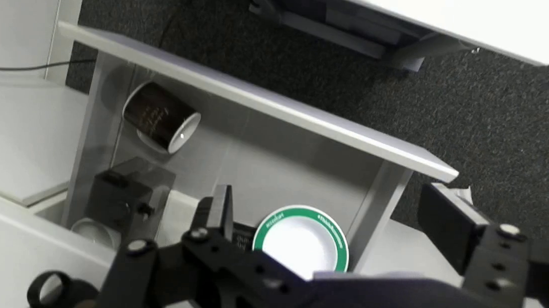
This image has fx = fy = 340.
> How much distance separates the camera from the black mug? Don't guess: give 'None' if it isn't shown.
approx. 46.3 cm
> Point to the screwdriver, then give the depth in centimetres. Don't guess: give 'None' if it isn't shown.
None
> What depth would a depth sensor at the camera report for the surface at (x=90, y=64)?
approx. 134.4 cm
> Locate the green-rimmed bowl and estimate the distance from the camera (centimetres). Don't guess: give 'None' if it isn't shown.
(x=301, y=240), 64.1 cm
